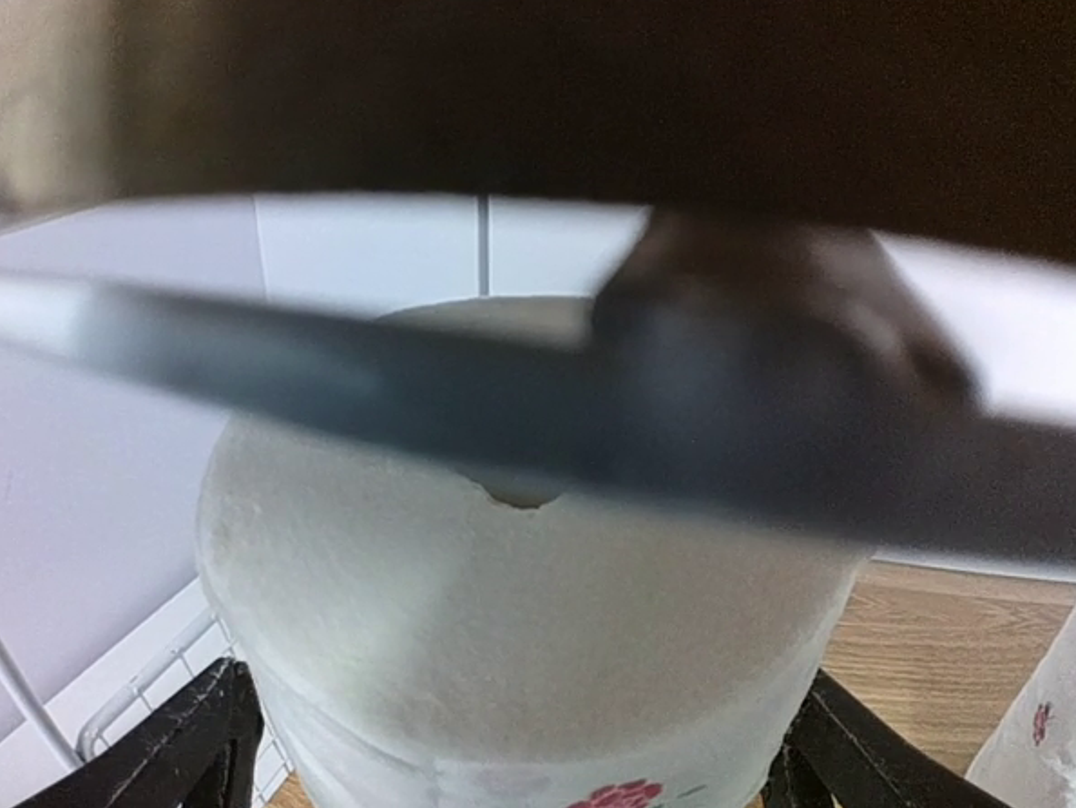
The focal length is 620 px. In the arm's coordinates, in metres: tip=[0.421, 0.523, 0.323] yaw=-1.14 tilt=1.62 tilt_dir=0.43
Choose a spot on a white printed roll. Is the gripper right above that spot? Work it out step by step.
White printed roll: at (518, 615)
Spot straight below the gripper: below the picture
Error right in the picture ~ 0.003 m
Error up in the picture ~ -0.021 m (measured parallel to the ground, though from here the point appears above the landing spot)
Picture right, in the arm's axes = (cos(yaw), sin(yaw)) = (cos(-1.14), sin(-1.14)) = (0.418, -0.909)
Picture up, in the arm's axes = (-sin(yaw), cos(yaw)) = (0.909, 0.418)
Move = error right * picture right + error up * picture up = 0.003 * (0.418, -0.909) + (-0.021) * (0.909, 0.418) = (-0.018, -0.012) m
New position = tip + move = (0.421, 0.523) + (-0.018, -0.012) = (0.403, 0.511) m
Length of the move = sqrt((-0.018)**2 + (-0.012)**2) = 0.022 m
Lined up (within 0.02 m)? 0.022 >= 0.02, so no
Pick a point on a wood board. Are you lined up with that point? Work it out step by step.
Wood board: at (926, 642)
Spot straight below the gripper: below the picture
Error right in the picture ~ 0.146 m
Error up in the picture ~ 0.052 m
Picture right, in the arm's axes = (cos(yaw), sin(yaw)) = (cos(-1.14), sin(-1.14)) = (0.418, -0.909)
Picture up, in the arm's axes = (-sin(yaw), cos(yaw)) = (0.909, 0.418)
Move = error right * picture right + error up * picture up = 0.146 * (0.418, -0.909) + 0.052 * (0.909, 0.418) = (0.108, -0.111) m
New position = tip + move = (0.421, 0.523) + (0.108, -0.111) = (0.529, 0.412) m
Length of the move = sqrt(0.108**2 + (-0.111)**2) = 0.155 m
Lined up (within 0.02 m)? 0.155 >= 0.02, so no
